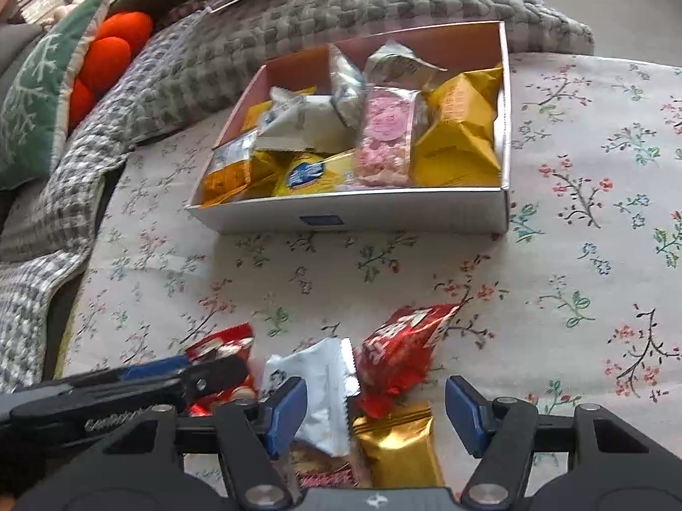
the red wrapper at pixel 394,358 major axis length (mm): 68
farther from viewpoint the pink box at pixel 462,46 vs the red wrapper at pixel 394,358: pink box
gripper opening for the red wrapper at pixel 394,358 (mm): 35
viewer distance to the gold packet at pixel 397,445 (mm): 188
